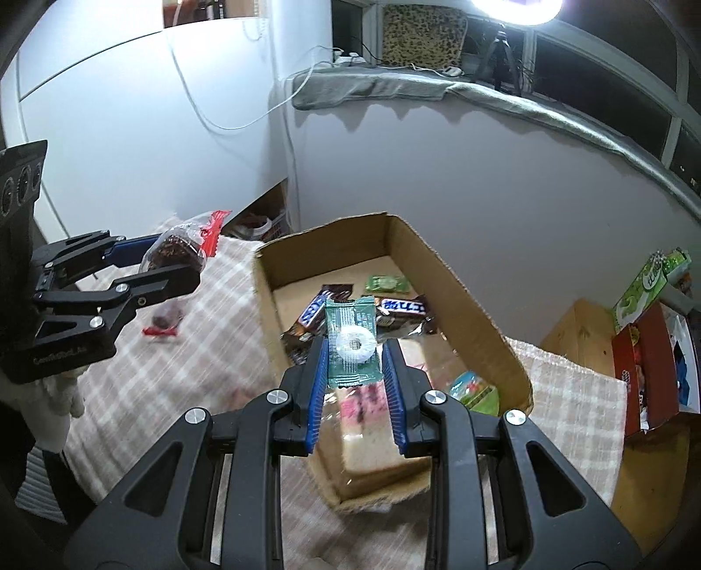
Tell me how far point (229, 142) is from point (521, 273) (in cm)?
82.8

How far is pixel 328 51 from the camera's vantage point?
0.681m

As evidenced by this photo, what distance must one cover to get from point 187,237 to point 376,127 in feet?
1.893

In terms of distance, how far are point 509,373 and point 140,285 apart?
26.1 cm

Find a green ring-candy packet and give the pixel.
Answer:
[353, 347]

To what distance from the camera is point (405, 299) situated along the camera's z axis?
26.9cm

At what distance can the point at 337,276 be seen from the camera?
1.055ft

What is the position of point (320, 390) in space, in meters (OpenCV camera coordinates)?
(-0.011, 0.039, 0.088)

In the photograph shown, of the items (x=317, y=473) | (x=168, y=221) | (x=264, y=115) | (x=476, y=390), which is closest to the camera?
(x=317, y=473)

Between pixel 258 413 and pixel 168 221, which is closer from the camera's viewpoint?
pixel 258 413

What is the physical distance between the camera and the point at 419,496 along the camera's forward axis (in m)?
0.161

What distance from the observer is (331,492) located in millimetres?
132

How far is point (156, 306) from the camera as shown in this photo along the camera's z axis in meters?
0.298

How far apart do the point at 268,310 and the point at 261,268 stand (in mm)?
55

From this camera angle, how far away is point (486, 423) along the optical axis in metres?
0.068

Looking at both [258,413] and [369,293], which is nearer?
[258,413]

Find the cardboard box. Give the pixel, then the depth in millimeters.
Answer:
(460, 298), 232 millimeters

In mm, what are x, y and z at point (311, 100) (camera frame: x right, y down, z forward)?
(-104, -452, 581)

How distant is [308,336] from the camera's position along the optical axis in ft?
0.794
